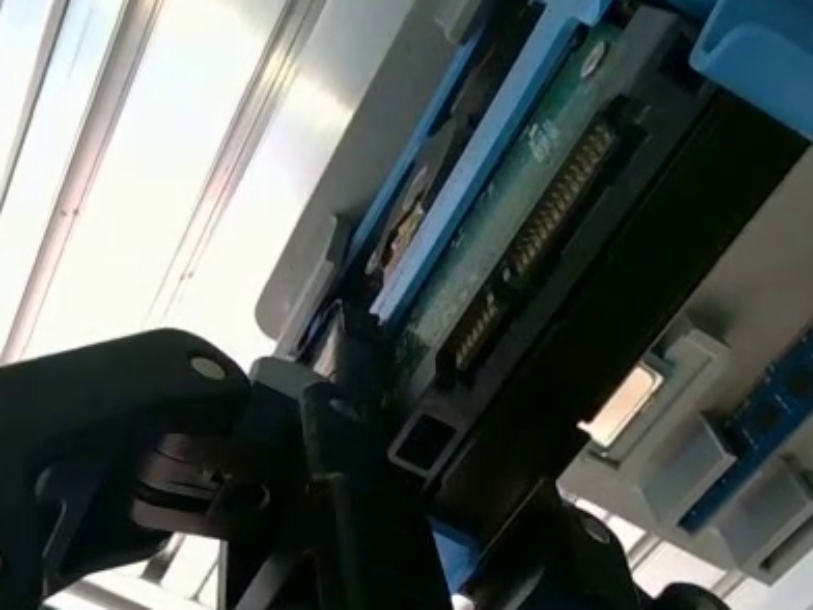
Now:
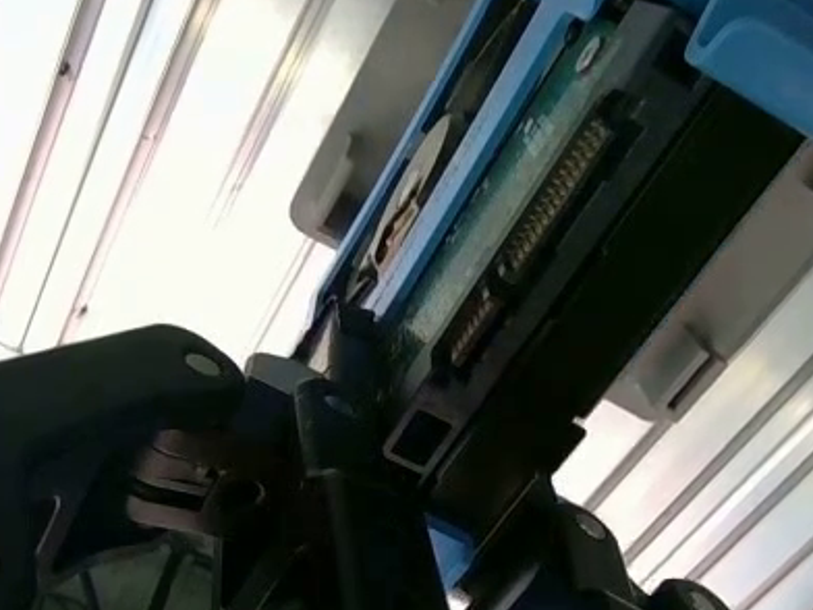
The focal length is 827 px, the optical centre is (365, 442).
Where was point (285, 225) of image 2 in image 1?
[255, 322]
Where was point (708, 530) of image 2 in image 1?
out of view
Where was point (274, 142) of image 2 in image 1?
[238, 215]
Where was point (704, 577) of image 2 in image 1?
out of view
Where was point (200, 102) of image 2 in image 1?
[134, 163]
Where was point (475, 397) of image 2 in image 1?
moved
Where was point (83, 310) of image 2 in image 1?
out of view
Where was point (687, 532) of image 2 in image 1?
out of view
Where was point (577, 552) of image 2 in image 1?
on the gripper
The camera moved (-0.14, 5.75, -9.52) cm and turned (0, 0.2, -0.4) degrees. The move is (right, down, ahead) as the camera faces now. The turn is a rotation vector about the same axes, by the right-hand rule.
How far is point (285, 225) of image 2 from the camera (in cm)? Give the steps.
Match in image 1: (255, 322)
Lens distortion: small
Without the rotation = (255, 322) rotated by (0, -0.2, 0.4) degrees = (253, 321)
Shift in y = 321 - 225 = 96 px
Pixels from centre = 321 - 442 = -121 px
Depth = (focal length × move down - pixels from centre × move ahead) / shift = (827 × 5.75 - (-121) × (-9.52)) / 96 = (4755.25 - 1151.92) / 96 = 3603.33 / 96 = 37.5 cm
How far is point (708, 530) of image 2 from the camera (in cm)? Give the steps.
Match in image 1: out of view, so can't triangulate
Depth ≈ 44.9 cm
